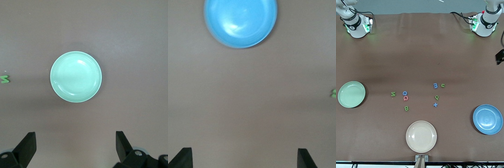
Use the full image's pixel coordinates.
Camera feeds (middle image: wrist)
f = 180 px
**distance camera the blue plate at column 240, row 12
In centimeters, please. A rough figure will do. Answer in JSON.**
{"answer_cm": 52}

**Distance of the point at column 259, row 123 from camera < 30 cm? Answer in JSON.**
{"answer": false}

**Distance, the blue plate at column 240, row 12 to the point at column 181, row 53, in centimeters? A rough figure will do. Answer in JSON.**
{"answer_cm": 22}

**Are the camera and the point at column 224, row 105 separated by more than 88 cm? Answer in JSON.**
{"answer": false}

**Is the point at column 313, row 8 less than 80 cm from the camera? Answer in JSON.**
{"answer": true}

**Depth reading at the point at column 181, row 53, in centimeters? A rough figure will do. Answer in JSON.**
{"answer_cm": 56}

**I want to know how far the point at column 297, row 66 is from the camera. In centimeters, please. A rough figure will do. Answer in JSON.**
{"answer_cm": 54}

